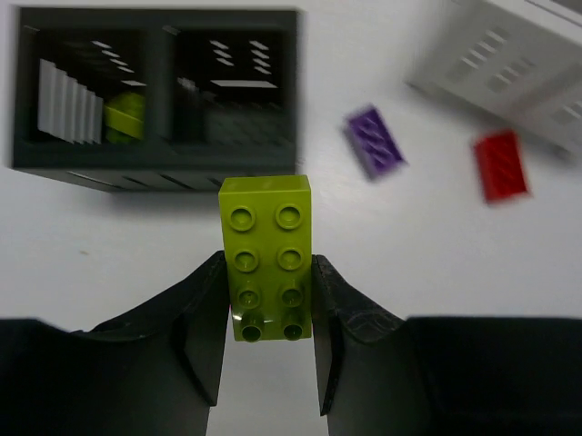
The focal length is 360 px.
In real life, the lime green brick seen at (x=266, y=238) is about 2.6 inches long.
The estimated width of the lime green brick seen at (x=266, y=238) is 1.2 inches.
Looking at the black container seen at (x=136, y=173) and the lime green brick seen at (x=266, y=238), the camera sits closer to the lime green brick.
